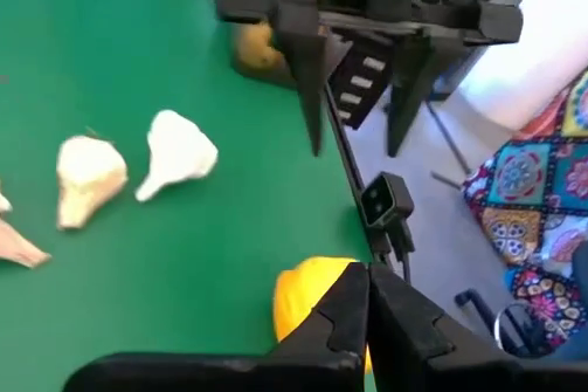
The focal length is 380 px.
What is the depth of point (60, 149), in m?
0.29
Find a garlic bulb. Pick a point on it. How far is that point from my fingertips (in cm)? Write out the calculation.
Where the fingertips would meet: at (356, 280), depth ~ 11.0 cm
Garlic bulb: at (90, 169), depth ~ 25.4 cm
Forward = object depth - fingertip depth = 25.4 - 11.0 = 14.4 cm
Right of the fingertips ~ -16.7 cm
Down from the fingertips ~ -5.0 cm
Straight-line distance = sqrt(forward**2 + right**2 + down**2) = sqrt(14.4**2 + (-16.7)**2 + (-5.0)**2) = 22.6 cm
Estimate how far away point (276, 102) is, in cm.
46.0
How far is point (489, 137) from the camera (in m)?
3.02
